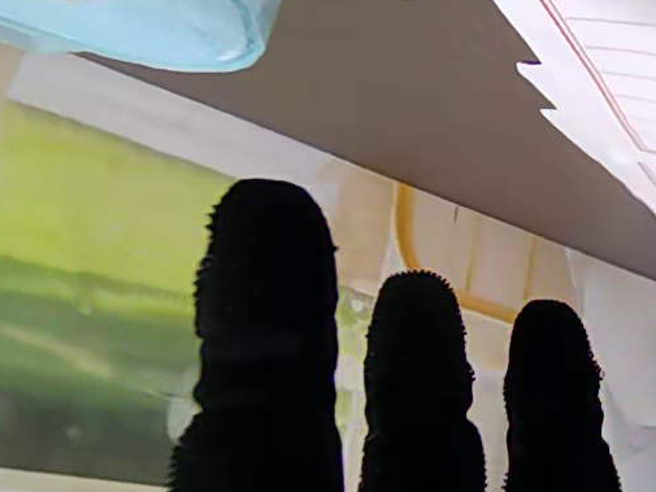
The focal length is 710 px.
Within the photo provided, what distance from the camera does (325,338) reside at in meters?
0.102

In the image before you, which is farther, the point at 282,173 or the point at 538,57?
the point at 282,173

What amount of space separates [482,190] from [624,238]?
10.5cm

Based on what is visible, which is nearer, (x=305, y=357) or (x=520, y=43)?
(x=305, y=357)

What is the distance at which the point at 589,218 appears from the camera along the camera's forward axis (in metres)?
0.419

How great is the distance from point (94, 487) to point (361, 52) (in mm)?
273

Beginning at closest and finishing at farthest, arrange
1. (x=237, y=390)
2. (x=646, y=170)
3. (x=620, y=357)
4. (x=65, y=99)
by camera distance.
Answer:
(x=237, y=390)
(x=646, y=170)
(x=65, y=99)
(x=620, y=357)

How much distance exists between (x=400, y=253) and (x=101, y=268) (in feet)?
0.579

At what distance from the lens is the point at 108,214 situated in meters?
0.448

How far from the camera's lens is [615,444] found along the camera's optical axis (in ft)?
1.727

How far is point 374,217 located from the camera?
49.4 cm

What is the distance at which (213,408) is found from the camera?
10.1 cm

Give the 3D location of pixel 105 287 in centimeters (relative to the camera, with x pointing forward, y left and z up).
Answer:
(43.9, 11.5, -2.3)

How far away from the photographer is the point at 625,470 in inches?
20.75

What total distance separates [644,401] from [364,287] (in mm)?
267

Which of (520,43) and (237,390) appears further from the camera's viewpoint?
(520,43)

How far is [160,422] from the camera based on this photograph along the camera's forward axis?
42.8 cm

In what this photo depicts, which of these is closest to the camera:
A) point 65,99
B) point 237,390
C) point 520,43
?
point 237,390

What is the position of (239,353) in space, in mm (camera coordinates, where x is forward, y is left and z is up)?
(98, 10, -14)

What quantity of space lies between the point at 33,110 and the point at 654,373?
47.9cm

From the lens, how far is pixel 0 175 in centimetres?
43.6

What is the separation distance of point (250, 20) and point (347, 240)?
0.379m

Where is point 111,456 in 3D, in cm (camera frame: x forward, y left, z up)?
(42.0, 10.8, -11.1)
